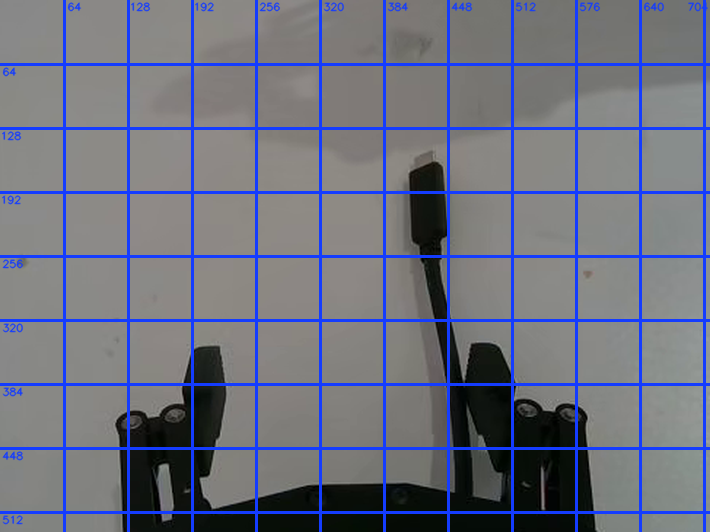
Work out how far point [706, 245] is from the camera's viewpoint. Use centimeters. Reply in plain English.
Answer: Approximately 18.7 centimeters.
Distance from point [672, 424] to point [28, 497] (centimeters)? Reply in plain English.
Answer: roughly 23.8 centimeters
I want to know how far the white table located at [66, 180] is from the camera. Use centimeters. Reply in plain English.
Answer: About 26.9 centimeters from the camera.
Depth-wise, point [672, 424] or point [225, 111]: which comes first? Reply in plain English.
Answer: point [672, 424]
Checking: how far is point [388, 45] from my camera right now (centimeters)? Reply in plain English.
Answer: Approximately 25.1 centimeters.
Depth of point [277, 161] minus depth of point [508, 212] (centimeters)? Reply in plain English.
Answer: The gap is 3.4 centimeters.
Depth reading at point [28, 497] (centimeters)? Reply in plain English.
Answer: 22.2 centimeters.
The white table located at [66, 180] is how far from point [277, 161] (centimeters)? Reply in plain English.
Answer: Somewhere around 10.9 centimeters.
